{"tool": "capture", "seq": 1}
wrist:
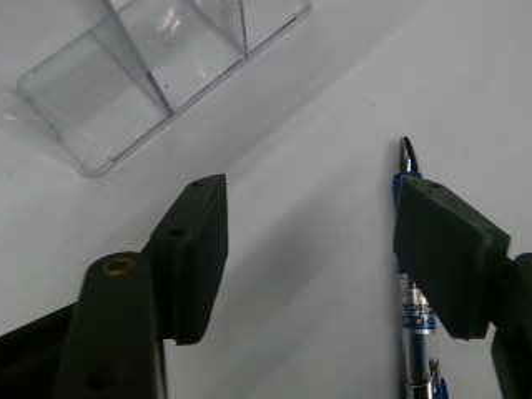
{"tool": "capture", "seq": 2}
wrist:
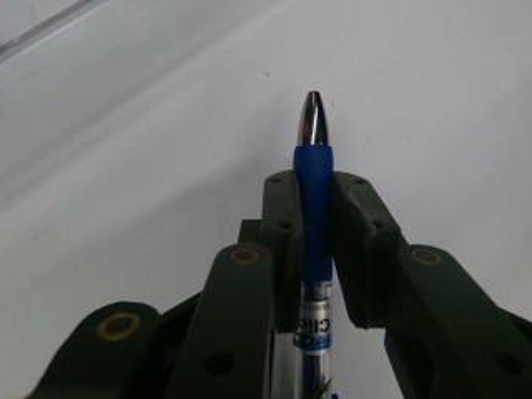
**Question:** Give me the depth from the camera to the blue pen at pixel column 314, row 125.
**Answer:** Maybe 0.094 meters.

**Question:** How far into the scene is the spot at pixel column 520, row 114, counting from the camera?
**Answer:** It's 0.150 meters away.

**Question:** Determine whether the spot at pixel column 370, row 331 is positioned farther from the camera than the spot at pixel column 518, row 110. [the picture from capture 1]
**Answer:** no

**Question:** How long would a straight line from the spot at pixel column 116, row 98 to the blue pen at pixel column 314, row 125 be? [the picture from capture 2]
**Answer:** About 0.069 meters apart.

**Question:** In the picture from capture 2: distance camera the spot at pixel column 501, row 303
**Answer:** About 0.139 meters.

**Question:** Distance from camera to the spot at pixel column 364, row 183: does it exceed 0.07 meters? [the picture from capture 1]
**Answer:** yes

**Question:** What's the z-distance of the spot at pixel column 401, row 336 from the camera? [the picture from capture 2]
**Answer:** It's 0.071 meters away.

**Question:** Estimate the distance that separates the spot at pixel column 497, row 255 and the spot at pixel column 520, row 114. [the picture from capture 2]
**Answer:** About 0.064 meters, straight-line.

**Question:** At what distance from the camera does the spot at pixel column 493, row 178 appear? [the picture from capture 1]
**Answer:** Roughly 0.147 meters from the viewpoint.

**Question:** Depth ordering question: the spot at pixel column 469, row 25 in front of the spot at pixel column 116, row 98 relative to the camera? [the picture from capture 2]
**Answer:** no

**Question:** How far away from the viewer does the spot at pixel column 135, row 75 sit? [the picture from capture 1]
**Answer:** The depth is 0.161 meters.

